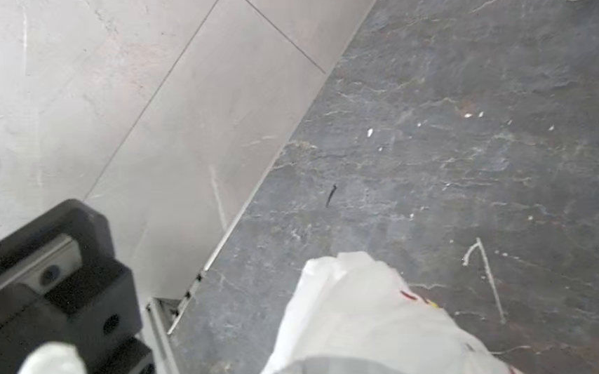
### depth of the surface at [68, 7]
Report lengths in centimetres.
approx. 56.4 cm

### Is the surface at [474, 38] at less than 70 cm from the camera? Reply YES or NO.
YES

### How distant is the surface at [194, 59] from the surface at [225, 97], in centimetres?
approx. 7.0 cm

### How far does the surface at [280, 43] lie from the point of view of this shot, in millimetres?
approx. 708 mm

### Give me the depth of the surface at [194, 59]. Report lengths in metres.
approx. 0.656 m

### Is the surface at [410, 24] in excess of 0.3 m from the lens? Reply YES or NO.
YES

